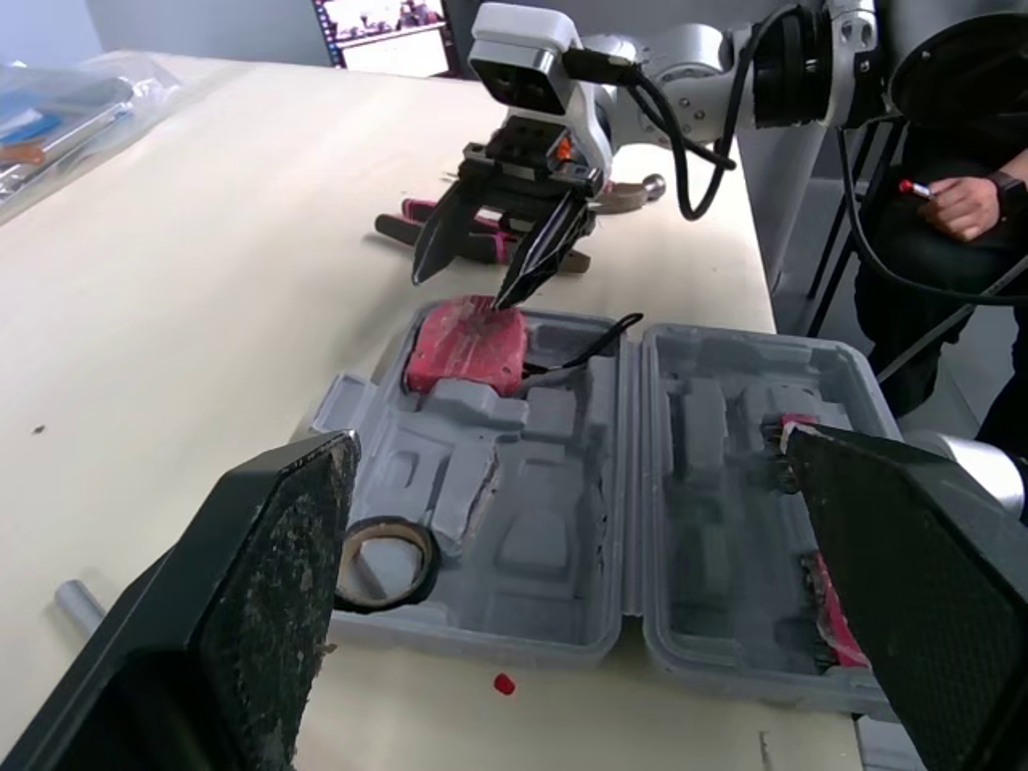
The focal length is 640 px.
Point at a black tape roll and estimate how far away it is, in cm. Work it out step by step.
Location: (373, 529)
Opposite edges: (383, 611), (397, 517)
Size in the image = sqrt((397 - 383)^2 + (611 - 517)^2) = 95 px
Actual size ≈ 3.5 cm
Distance from the camera = focal length * actual size / size in the image = 640 * 3.5 / 95 = 23.6 cm
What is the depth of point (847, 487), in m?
0.085
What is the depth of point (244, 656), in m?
0.062
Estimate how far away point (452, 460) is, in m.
0.276
